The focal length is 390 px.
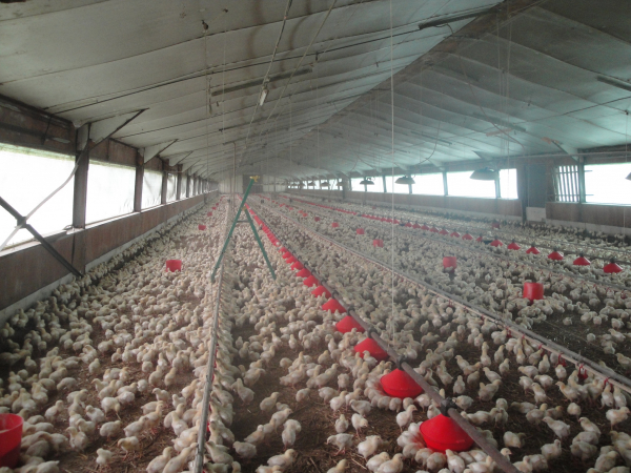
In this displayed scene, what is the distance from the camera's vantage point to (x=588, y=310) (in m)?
4.80

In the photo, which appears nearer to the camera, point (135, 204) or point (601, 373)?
point (601, 373)

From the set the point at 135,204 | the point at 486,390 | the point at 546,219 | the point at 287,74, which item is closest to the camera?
the point at 486,390

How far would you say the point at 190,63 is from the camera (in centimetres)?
461

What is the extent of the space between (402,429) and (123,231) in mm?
8613

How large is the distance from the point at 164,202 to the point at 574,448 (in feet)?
49.6

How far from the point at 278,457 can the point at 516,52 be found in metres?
7.45

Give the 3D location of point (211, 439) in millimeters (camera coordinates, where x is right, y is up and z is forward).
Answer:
(-623, -1224, 2316)

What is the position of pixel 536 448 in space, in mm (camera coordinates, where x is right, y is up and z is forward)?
(1364, -1306, 2373)

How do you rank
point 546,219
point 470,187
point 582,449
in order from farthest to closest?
1. point 470,187
2. point 546,219
3. point 582,449

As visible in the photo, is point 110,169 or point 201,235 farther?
point 201,235

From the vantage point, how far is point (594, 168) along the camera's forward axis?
1198cm

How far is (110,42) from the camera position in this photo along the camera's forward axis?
11.3ft

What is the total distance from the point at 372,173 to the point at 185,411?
2417 cm

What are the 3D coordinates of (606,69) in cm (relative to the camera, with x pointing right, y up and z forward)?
(494, 283, 654)

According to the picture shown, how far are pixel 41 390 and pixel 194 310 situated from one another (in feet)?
6.45

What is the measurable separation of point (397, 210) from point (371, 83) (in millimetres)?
11251

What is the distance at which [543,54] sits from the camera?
21.6ft

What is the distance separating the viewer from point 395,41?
6.40m

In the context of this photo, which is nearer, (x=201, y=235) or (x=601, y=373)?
(x=601, y=373)

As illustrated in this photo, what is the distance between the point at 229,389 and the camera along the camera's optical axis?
305 cm

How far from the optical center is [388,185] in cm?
2545

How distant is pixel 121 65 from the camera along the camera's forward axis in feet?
13.3
